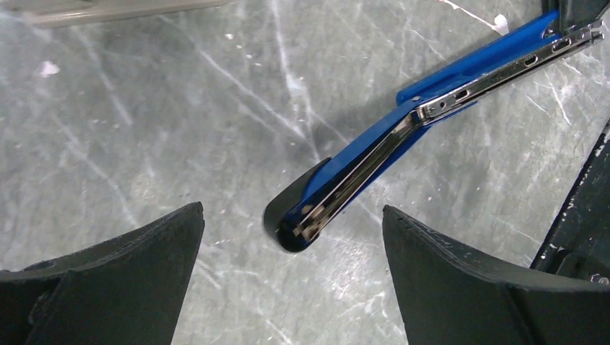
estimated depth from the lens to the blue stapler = 0.234 meters
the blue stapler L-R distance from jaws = 0.201 meters to the right
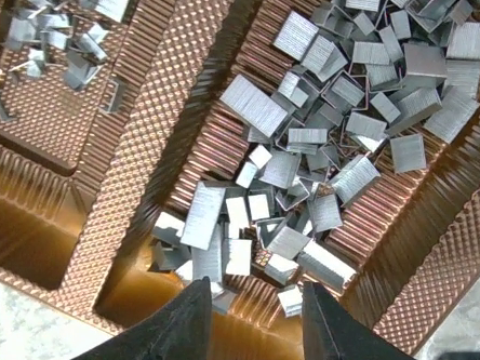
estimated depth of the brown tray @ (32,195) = 0.209 meters
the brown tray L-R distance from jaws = 0.103 meters to the left
